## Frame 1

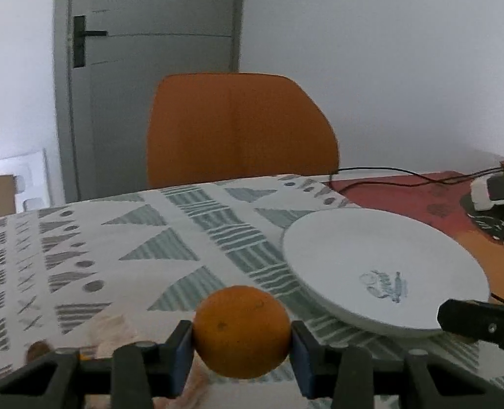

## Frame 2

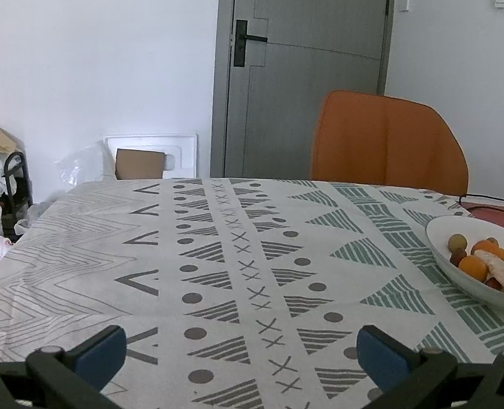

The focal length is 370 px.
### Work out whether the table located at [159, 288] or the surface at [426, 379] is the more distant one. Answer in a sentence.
I think the table located at [159, 288].

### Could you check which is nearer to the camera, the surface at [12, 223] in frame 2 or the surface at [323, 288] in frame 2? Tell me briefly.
the surface at [323, 288] in frame 2

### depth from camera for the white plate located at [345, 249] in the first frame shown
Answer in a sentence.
The depth is 375 millimeters.

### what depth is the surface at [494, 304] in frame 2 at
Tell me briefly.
Maybe 336 millimeters.

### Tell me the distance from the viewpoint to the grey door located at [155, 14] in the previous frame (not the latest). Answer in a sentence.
Its depth is about 1465 millimeters.

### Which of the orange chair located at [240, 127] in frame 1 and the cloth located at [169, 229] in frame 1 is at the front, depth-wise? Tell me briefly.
the cloth

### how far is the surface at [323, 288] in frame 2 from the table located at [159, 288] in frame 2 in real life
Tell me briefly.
~163 millimeters

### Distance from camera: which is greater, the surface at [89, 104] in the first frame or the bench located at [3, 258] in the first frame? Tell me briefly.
The surface at [89, 104] in the first frame.

